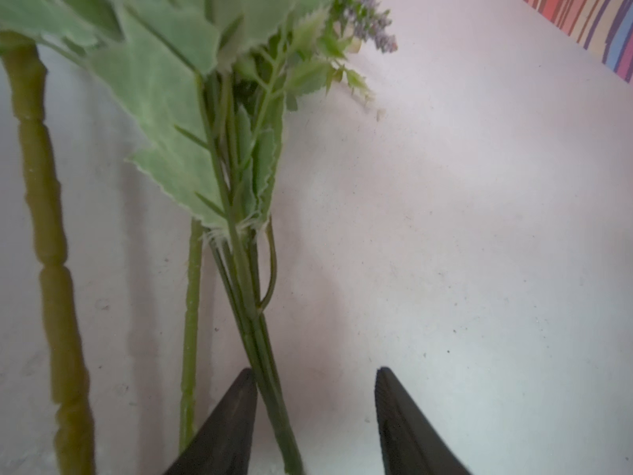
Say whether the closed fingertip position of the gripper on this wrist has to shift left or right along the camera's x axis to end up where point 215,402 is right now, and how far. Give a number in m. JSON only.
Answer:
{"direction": "left", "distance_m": 0.038}

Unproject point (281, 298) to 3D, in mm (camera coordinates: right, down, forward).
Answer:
(-15, 25, 118)

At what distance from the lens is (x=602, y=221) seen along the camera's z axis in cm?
20.2

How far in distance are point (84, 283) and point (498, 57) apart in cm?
30.0

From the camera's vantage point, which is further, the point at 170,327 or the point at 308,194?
the point at 308,194

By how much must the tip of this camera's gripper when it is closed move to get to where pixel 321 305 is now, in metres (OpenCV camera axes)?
(0.003, -0.020, 0.028)

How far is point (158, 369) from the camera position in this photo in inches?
3.91

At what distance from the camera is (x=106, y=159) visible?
0.109m

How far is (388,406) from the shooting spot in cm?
7.7

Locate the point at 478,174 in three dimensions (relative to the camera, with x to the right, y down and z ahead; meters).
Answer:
(0.106, -0.038, 0.173)

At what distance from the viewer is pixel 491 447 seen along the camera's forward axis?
0.433 ft

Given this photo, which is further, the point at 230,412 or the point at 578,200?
the point at 578,200

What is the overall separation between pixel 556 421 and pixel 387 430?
0.135 meters

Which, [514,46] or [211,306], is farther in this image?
[514,46]

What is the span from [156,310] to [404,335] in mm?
111

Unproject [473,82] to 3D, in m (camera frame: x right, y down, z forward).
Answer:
(0.116, -0.107, 0.194)

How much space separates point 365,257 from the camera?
0.135m

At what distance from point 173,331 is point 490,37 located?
29.7 cm

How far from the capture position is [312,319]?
0.120m

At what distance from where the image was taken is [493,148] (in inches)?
7.21

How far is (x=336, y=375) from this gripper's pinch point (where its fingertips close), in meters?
0.026

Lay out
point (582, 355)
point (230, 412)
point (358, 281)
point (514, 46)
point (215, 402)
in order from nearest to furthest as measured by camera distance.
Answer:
point (230, 412), point (215, 402), point (358, 281), point (582, 355), point (514, 46)

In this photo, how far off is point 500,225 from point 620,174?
0.520 ft

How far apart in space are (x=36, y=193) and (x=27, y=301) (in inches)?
1.46

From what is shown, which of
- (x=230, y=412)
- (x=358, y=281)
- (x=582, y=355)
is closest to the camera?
(x=230, y=412)

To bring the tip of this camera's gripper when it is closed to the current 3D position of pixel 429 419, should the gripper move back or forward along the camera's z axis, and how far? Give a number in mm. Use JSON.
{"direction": "forward", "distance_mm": 31}

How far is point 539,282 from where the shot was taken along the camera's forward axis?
167 mm
